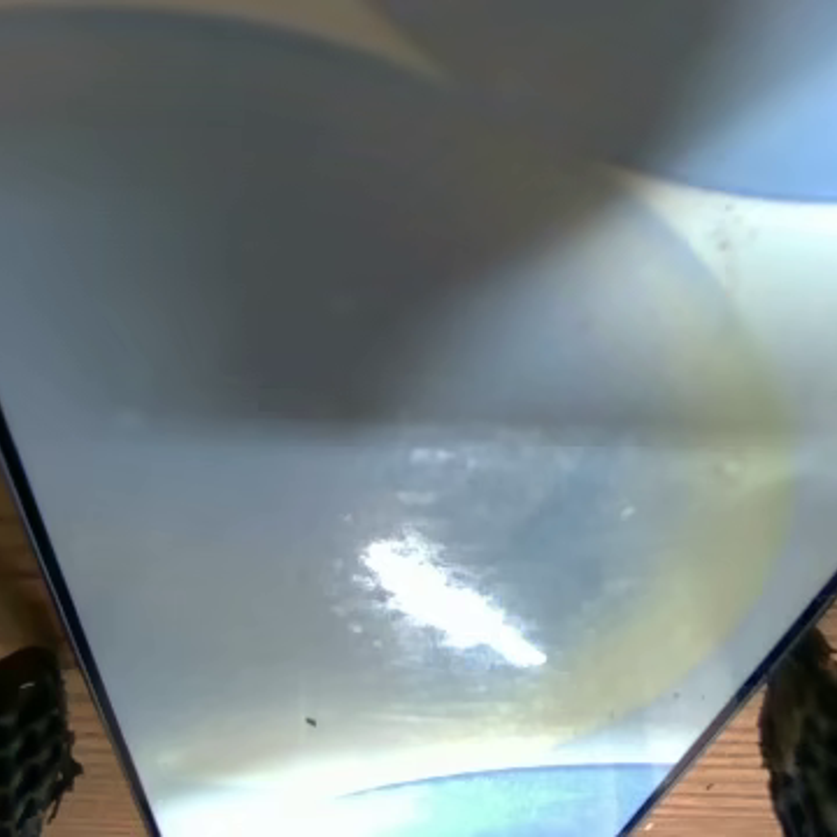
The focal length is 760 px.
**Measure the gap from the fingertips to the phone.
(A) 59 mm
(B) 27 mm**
(A)

